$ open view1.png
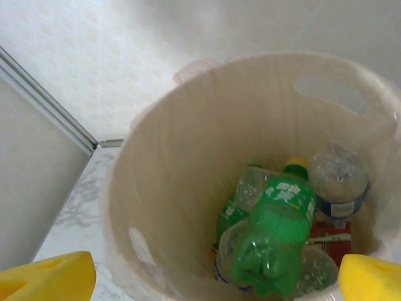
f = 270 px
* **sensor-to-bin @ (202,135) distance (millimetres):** 354
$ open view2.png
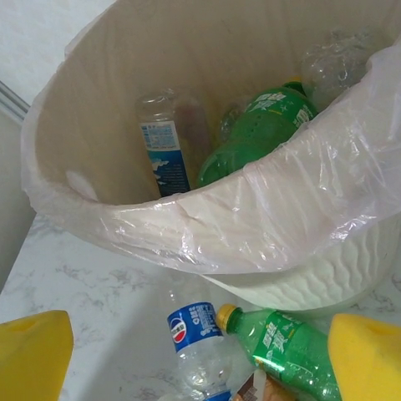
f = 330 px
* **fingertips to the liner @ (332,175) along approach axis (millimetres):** 46
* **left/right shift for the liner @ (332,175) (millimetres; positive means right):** +49
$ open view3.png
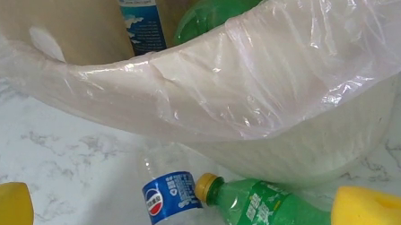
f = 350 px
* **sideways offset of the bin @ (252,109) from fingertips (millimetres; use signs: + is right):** +28
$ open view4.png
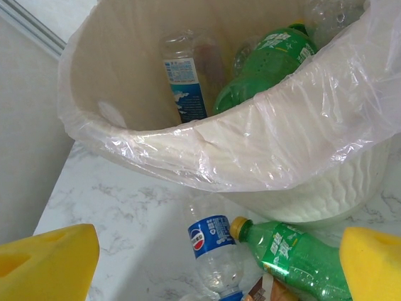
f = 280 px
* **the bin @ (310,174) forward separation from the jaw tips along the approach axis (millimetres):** 55
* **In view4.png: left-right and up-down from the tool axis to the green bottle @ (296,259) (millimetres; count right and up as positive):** +82, -177
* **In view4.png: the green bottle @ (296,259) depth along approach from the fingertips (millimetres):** 147
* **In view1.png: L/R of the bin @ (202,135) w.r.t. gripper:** left
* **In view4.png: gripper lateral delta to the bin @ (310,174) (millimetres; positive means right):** +48
